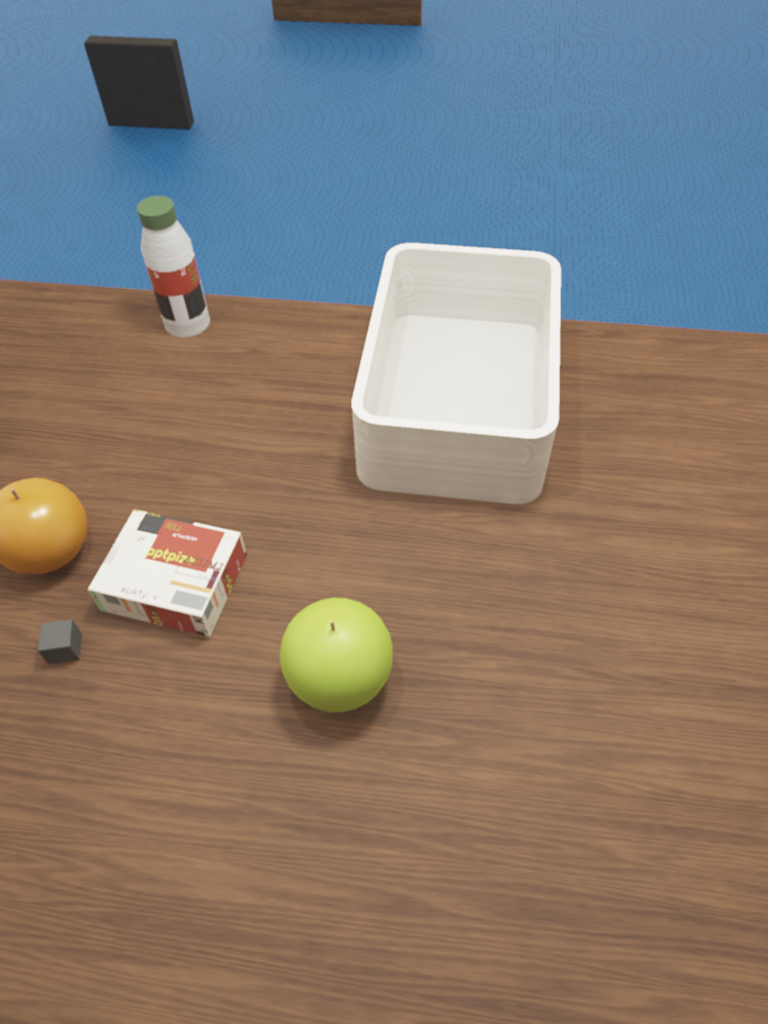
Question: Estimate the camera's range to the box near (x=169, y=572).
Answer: 0.537 metres

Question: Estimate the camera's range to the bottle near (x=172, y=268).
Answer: 0.671 metres

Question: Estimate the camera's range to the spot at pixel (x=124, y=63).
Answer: 2.623 metres

